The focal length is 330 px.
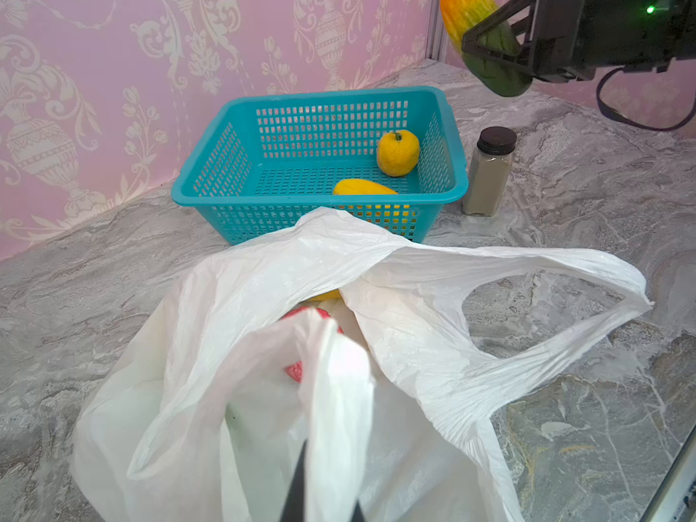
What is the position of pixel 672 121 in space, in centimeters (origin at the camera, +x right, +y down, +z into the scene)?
(57.5, -23.3, 64.2)

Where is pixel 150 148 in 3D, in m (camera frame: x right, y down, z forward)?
(-0.358, -0.188, 0.572)

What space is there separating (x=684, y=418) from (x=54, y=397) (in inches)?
24.56

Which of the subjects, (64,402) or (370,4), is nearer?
(64,402)

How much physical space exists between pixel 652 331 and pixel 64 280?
734mm

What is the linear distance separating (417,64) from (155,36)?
623 millimetres

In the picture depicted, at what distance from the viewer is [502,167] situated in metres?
0.433

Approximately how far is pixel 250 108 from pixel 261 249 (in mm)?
424

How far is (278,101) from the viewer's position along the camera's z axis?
54.6 cm

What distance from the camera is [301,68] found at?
2.262ft

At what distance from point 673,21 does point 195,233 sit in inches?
21.26

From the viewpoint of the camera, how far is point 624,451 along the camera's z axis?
30.0cm

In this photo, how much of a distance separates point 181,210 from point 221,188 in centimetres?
10.9

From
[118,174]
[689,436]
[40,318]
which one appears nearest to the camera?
[689,436]

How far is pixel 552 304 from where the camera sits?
39.5 centimetres

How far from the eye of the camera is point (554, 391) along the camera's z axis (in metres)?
0.334

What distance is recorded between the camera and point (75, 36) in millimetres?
437

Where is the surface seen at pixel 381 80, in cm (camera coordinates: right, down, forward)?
(7.7, -41.6, 83.0)

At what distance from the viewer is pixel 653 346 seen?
0.360 meters

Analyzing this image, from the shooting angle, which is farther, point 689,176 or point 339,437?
point 689,176

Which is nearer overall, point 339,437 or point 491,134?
point 339,437

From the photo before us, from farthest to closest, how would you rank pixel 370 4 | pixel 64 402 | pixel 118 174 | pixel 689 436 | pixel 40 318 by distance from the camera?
1. pixel 370 4
2. pixel 118 174
3. pixel 40 318
4. pixel 64 402
5. pixel 689 436

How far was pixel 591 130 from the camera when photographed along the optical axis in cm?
61.6
